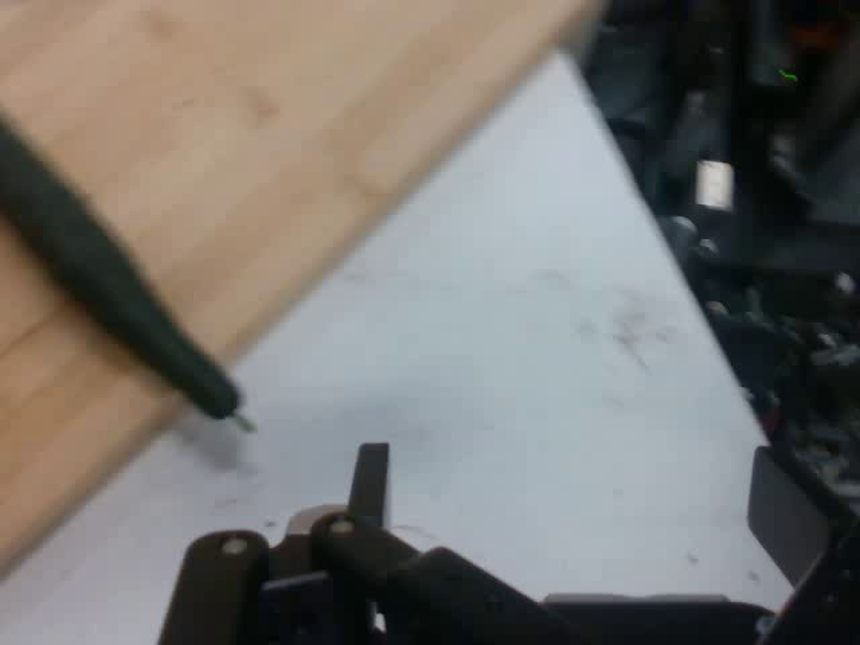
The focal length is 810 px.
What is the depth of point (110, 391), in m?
0.365
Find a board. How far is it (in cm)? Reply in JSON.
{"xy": [269, 147], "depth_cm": 40.1}
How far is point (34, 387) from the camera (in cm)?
36.5
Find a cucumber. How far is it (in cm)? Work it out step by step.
Location: (96, 274)
Edge pixels: (79, 308), (131, 264)
Apparent size = √((131 − 79)² + (308 − 264)²) = 68 px
True size ≈ 3.2 cm
Distance = focal length × true size / apparent size = 810 × 3.2 / 68 = 38.1 cm
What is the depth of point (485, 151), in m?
0.423
